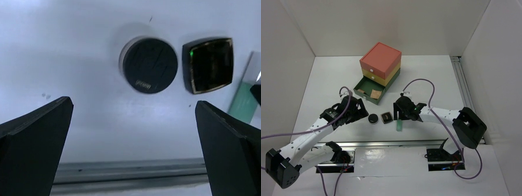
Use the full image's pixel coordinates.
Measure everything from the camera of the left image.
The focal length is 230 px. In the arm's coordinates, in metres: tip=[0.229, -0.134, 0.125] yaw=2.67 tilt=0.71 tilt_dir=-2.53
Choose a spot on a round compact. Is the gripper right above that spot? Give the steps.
Round compact: at (149, 64)
Spot straight below the gripper: (98, 67)
Error right in the picture: about 0.049 m
Error up in the picture: about 0.005 m
Picture right, in the arm's axes = (cos(yaw), sin(yaw)) = (cos(2.67), sin(2.67)) = (-0.891, 0.454)
Picture up, in the arm's axes = (-sin(yaw), cos(yaw)) = (-0.454, -0.891)
Move = error right * picture right + error up * picture up = 0.049 * (-0.891, 0.454) + 0.005 * (-0.454, -0.891) = (-0.046, 0.018) m
New position = tip + move = (0.229, -0.134) + (-0.046, 0.018) = (0.183, -0.116) m
Length of the move = sqrt((-0.046)^2 + 0.018^2) = 0.049 m
Lined up (within 0.02 m)? 0.049 >= 0.02, so no
